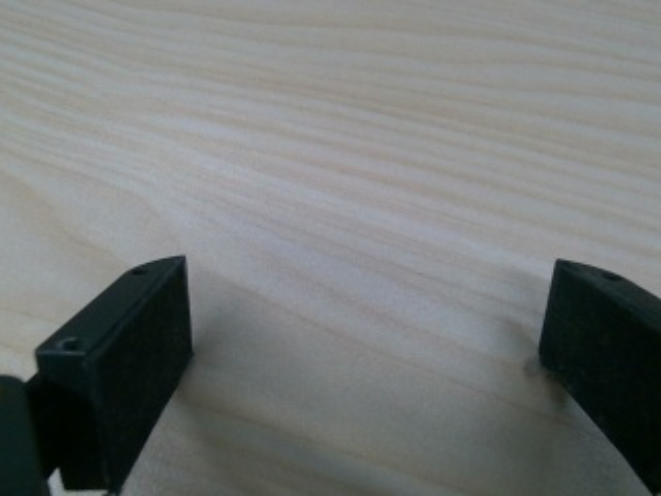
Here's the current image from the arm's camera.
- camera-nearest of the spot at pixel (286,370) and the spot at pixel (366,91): the spot at pixel (286,370)
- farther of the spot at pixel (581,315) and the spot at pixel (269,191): the spot at pixel (269,191)
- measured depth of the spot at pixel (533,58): 5.9 inches
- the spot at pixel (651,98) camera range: 5.6 inches
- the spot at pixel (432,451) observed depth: 3.6 inches
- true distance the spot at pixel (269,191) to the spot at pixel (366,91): 1.9 inches
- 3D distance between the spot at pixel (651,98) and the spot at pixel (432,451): 5.1 inches
